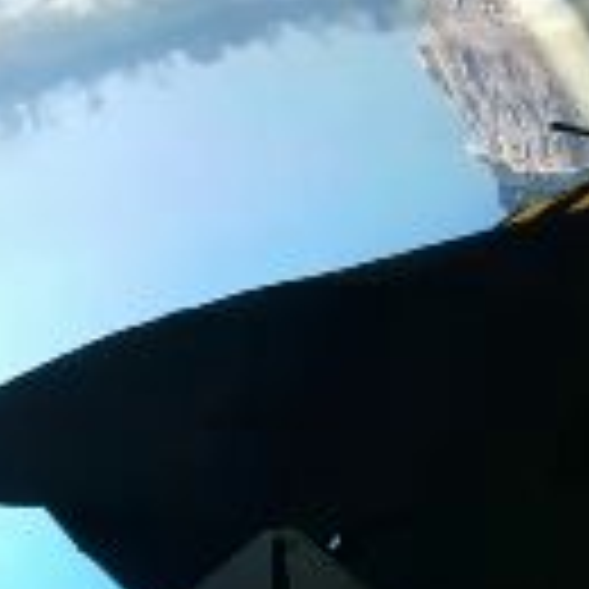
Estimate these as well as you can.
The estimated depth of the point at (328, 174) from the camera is 0.553 m.
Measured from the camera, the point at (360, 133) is 0.562 m away.
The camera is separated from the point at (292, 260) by 0.537 m.
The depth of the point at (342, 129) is 0.562 m.
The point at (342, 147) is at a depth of 0.559 m.
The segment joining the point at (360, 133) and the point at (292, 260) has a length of 0.077 m.
